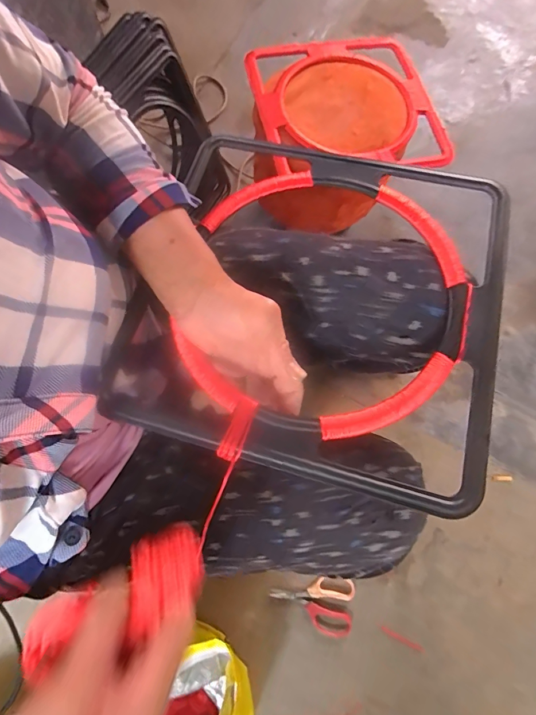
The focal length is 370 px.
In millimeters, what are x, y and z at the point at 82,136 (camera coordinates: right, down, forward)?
(-151, -180, 293)

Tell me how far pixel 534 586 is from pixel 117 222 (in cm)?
90.7

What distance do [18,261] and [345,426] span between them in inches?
10.13

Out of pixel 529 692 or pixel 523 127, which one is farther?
pixel 523 127

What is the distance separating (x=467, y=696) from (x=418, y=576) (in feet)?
0.660

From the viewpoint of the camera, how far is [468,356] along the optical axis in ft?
1.056

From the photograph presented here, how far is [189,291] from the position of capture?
0.301m

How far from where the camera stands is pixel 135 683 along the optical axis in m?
0.228

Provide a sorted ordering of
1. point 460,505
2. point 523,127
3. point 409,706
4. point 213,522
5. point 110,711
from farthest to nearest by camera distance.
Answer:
point 523,127
point 409,706
point 213,522
point 460,505
point 110,711

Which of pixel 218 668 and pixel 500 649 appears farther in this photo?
pixel 500 649

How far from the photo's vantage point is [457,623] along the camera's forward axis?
0.682 metres

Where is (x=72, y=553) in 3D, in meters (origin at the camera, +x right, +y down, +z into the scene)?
(-0.158, 0.158, 0.303)

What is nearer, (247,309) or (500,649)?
(247,309)

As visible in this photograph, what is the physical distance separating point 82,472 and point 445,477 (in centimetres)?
64.9

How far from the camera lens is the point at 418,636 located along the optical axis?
667 mm

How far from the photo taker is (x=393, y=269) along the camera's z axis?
0.343 m

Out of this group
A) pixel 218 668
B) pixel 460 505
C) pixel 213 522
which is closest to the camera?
pixel 460 505

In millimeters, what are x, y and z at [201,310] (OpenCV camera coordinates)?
(-54, -39, 300)

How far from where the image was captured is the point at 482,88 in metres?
1.092

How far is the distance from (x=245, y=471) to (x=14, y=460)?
0.608 ft

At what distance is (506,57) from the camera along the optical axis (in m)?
1.133

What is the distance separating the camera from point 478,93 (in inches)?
43.58

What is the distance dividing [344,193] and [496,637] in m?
0.861
